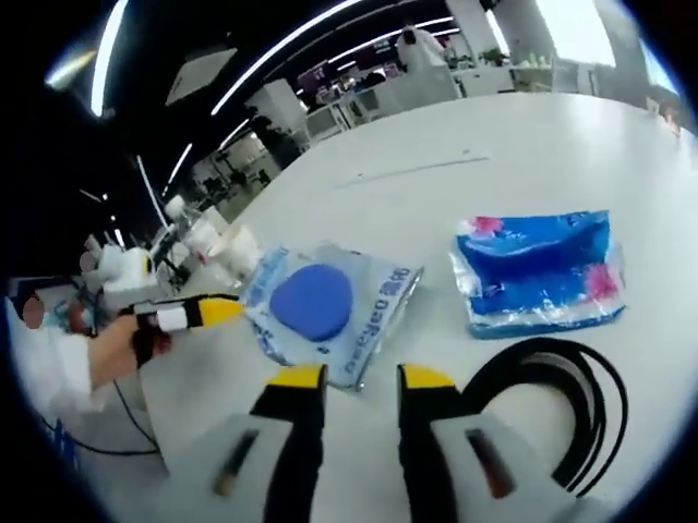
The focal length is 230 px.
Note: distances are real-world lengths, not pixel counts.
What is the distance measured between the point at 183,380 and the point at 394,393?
326mm

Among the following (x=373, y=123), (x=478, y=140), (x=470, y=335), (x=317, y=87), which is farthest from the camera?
(x=317, y=87)

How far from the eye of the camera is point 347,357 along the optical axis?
15.4cm

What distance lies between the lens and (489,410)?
3.82 inches

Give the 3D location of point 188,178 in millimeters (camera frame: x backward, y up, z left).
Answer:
(-4084, 2093, 4120)

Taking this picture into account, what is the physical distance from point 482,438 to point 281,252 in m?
0.287

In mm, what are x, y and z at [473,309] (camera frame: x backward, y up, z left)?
(-135, -30, -75)

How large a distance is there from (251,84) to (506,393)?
6.250m

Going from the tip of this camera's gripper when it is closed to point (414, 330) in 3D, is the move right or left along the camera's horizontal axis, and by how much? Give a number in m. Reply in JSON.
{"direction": "right", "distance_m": 0.030}

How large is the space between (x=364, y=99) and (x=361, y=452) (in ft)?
9.257

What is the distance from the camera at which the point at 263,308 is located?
0.820ft

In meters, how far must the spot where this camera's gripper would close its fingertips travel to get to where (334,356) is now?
0.050

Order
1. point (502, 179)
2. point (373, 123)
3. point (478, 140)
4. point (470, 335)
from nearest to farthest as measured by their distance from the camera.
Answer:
point (470, 335) → point (502, 179) → point (478, 140) → point (373, 123)

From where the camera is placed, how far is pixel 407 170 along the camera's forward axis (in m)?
0.346

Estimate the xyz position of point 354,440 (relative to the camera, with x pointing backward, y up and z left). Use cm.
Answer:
(-11.9, -11.7, 0.3)

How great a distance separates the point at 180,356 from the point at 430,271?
0.423m

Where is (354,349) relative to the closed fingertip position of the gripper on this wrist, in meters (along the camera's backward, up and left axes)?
(-0.024, -0.004, 0.014)

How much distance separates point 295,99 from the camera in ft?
14.589

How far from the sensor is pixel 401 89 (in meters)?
0.923

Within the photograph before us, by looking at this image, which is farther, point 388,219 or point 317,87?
point 317,87

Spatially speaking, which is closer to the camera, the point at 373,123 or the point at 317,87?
the point at 373,123

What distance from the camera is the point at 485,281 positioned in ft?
0.478

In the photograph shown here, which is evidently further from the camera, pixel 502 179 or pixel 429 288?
pixel 502 179

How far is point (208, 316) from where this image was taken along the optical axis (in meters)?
0.193

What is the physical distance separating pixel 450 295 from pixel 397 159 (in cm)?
31.9

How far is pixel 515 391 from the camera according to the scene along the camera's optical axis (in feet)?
0.314

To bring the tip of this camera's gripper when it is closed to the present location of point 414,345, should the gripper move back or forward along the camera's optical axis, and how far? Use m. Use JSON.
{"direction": "forward", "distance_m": 0.023}
